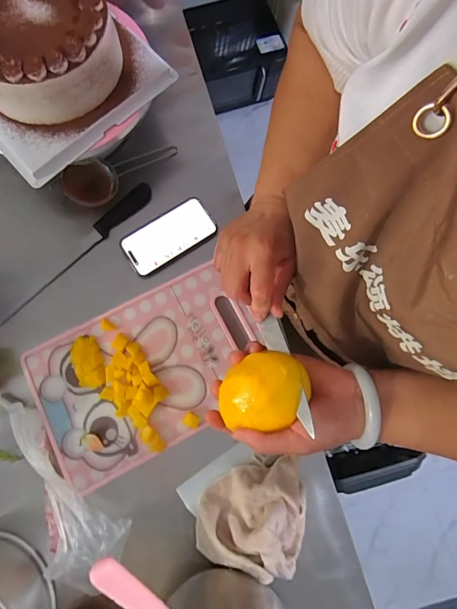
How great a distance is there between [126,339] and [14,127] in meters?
0.345

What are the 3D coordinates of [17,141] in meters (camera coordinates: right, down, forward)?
(-0.294, -0.228, 0.434)

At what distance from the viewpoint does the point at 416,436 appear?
0.352 metres

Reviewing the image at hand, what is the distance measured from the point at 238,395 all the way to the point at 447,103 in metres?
0.271

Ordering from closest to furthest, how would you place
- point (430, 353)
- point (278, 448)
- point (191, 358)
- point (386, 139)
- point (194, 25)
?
point (386, 139) < point (430, 353) < point (278, 448) < point (191, 358) < point (194, 25)

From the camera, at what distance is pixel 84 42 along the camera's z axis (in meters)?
0.371

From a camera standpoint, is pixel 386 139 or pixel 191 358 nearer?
pixel 386 139

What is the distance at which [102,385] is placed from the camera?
534mm

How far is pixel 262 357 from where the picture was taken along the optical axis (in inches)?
13.40

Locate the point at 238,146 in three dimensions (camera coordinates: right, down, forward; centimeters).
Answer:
(3.6, -63.6, 133.9)

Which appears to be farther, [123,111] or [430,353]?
[123,111]

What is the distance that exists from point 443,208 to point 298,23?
10.65 inches

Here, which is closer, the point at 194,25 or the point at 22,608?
the point at 22,608

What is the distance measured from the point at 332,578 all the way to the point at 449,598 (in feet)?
3.333

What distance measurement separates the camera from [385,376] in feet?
1.194

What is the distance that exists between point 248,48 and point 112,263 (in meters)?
1.293

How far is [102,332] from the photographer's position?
0.538 meters

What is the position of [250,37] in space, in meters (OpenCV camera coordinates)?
(0.086, -1.081, 1.308)

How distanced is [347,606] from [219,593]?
20.4cm

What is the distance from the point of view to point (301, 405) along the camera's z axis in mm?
330

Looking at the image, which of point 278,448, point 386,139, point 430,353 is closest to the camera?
point 386,139

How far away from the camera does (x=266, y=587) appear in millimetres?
491

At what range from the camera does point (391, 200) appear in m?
0.259
